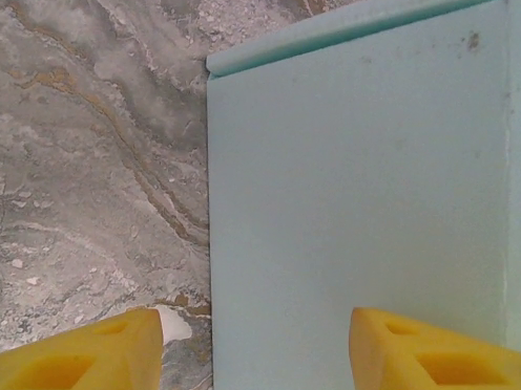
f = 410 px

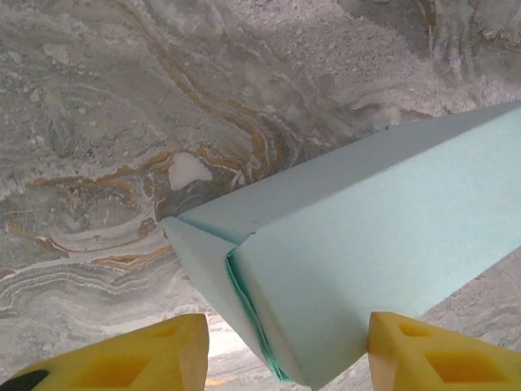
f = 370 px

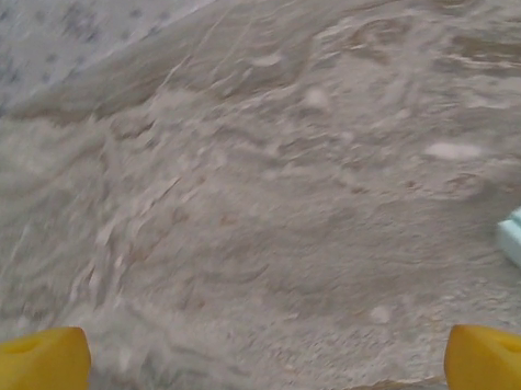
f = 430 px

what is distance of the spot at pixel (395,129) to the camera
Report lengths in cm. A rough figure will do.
30
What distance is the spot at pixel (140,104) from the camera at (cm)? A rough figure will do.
42
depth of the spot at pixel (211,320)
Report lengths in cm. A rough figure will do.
29
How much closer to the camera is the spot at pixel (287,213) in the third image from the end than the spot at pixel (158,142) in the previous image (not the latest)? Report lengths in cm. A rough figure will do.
6
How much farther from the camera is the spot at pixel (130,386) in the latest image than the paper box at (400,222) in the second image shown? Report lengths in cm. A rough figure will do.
18
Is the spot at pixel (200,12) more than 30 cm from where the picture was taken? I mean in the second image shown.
no
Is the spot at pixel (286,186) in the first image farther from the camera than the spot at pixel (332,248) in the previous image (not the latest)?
yes
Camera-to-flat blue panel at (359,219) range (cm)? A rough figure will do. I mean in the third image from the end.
11
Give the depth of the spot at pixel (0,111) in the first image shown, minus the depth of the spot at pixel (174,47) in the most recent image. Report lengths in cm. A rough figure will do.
-33
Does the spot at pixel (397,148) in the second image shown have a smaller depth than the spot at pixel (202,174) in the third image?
yes
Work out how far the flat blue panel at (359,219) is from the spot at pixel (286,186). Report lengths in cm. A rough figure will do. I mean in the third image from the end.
3
